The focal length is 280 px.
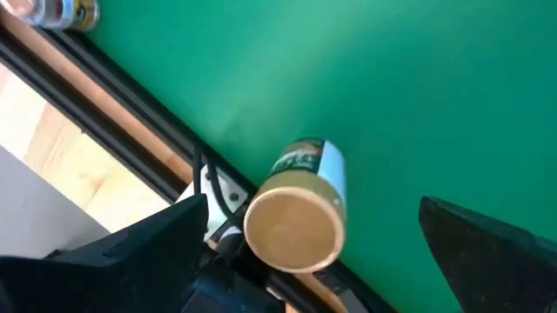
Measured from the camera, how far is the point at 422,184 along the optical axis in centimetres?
24.7

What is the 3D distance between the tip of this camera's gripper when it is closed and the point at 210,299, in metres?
0.092

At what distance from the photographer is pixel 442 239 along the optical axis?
0.301 feet

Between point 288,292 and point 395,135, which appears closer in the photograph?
point 395,135

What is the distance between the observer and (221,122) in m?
0.264

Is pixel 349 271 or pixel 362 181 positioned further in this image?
pixel 349 271

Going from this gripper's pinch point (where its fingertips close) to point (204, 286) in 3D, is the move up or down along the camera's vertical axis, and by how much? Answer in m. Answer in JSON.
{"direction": "down", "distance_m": 0.058}

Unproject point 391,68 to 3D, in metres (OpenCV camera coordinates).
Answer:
(0.085, -0.071, 0.218)

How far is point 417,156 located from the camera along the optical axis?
0.782 feet

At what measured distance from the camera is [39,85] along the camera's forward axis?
27.2 cm

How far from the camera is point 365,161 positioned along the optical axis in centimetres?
25.0

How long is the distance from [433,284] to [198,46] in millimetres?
321

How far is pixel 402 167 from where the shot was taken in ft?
0.803

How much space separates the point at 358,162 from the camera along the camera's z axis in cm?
25.1

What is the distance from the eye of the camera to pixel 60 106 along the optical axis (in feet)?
0.896

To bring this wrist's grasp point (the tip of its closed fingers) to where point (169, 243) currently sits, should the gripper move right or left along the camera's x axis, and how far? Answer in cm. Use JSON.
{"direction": "left", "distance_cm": 4.1}

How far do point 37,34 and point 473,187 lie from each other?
42.1 cm

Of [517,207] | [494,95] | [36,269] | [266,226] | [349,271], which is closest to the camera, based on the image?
[36,269]

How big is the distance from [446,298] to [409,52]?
24.7 cm

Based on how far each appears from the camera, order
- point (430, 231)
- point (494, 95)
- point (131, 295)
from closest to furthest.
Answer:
1. point (131, 295)
2. point (430, 231)
3. point (494, 95)

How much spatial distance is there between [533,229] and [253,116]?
0.863ft

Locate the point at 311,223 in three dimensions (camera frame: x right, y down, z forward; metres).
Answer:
(0.016, 0.035, 0.154)

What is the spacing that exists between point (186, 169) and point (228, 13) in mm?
151

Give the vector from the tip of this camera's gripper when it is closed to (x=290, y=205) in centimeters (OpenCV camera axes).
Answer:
(-0.5, 0.6, 4.3)

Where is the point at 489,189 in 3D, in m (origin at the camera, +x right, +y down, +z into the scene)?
(0.176, 0.025, 0.236)

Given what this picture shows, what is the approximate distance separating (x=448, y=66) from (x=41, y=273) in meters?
0.248

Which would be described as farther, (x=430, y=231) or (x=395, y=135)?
(x=395, y=135)
